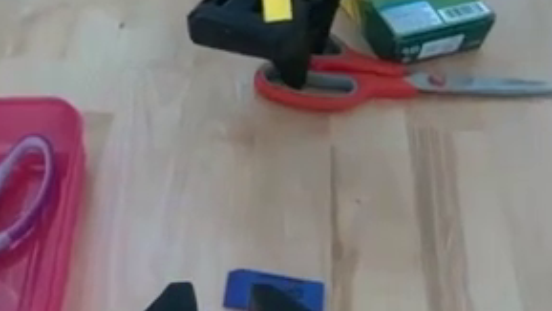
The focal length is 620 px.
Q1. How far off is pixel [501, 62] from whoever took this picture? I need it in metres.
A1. The camera is 0.457 m from pixel [501, 62].

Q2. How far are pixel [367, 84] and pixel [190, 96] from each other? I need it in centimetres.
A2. Estimated: 11.6 cm.

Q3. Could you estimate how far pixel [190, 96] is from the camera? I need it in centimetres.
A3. That's 41.5 cm.

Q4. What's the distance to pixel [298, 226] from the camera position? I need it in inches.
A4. Pixel [298, 226] sits about 13.9 in away.

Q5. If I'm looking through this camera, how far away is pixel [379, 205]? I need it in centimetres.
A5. The camera is 36.7 cm from pixel [379, 205].

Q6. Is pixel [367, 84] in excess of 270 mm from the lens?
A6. Yes.

